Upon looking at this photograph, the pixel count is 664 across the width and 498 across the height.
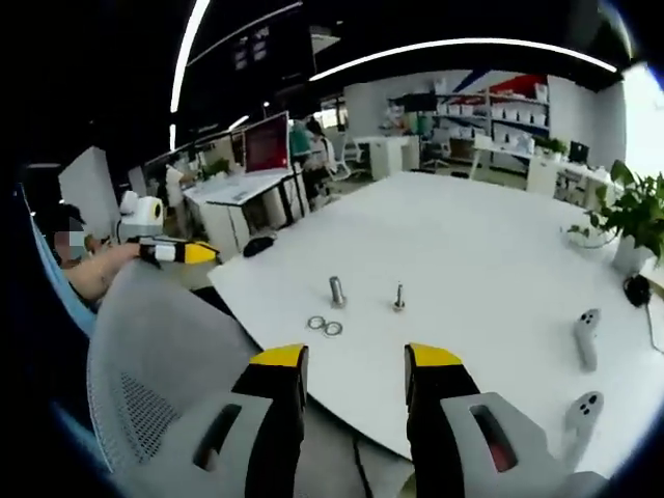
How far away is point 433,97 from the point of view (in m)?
3.274

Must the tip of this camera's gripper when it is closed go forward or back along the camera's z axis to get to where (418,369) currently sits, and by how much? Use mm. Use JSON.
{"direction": "back", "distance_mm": 49}

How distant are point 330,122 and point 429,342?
647.6 centimetres

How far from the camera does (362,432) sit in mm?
211

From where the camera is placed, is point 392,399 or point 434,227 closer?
point 392,399

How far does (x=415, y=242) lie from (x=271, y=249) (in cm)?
43.5

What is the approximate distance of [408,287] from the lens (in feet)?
1.442

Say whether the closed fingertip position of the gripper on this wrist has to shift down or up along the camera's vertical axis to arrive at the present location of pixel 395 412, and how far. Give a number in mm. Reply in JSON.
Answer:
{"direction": "down", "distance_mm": 163}

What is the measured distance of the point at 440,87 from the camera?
4.381 meters

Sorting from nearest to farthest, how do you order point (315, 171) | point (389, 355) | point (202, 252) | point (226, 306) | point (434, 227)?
point (202, 252)
point (389, 355)
point (226, 306)
point (434, 227)
point (315, 171)

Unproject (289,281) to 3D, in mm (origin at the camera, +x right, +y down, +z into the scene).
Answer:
(-139, 78, 516)

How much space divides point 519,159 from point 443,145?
2.004 m

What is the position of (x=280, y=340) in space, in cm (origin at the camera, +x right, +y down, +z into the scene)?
(-12.3, 16.7, 36.6)

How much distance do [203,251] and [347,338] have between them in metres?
0.269

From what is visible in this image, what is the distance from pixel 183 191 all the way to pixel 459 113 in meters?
6.248

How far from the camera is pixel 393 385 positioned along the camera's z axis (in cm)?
26.8

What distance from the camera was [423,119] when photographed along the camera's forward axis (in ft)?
12.279

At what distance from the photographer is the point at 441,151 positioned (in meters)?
4.615

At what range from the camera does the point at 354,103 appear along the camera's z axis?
5307mm

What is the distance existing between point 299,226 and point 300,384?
735 millimetres

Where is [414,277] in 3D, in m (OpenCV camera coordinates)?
(0.145, 0.061, 0.462)

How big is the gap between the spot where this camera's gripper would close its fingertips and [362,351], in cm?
22.9

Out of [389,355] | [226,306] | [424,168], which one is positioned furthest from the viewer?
[424,168]

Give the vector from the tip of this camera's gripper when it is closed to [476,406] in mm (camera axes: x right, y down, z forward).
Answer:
(30, -5, -79)

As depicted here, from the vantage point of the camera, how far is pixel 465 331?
0.319 meters

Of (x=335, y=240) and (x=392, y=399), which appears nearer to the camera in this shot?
(x=392, y=399)

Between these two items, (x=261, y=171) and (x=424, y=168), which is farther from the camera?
(x=424, y=168)
